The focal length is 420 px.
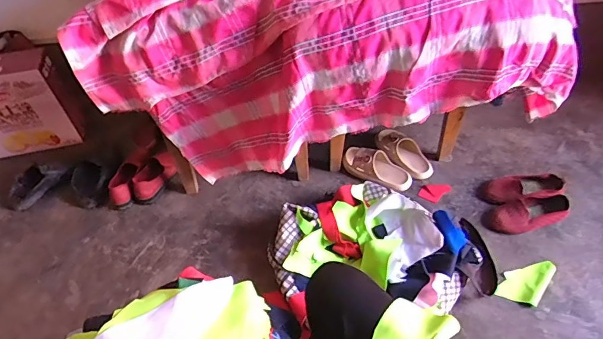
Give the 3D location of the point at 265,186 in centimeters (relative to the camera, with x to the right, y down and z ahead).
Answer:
(-11.0, 5.3, 128.2)

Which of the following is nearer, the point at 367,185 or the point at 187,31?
the point at 187,31

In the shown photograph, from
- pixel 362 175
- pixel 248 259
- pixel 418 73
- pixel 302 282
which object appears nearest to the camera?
pixel 418 73

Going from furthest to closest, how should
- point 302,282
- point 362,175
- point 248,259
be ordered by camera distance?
1. point 362,175
2. point 248,259
3. point 302,282

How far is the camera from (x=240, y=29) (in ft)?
2.943

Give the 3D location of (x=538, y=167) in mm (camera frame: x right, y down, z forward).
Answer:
(715, -6, 1265)

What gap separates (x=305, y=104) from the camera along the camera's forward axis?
3.171ft

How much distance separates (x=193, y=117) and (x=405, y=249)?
625mm

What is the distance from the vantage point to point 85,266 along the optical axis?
3.692 feet

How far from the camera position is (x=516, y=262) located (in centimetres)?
108.3

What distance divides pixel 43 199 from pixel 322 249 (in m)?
0.869

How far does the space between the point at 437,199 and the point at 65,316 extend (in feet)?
3.381

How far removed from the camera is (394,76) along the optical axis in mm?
903

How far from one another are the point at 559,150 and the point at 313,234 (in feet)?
2.835

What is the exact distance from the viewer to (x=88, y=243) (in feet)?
3.862

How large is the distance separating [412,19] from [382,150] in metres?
0.524

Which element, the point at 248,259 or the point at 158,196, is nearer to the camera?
the point at 248,259

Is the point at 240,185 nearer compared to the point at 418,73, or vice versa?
the point at 418,73

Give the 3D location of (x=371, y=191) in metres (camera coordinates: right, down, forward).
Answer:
(0.198, 0.061, 1.183)

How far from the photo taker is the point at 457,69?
0.911m

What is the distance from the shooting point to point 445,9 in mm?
836

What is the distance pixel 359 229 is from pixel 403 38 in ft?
1.578

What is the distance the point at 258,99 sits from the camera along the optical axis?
1.043 m
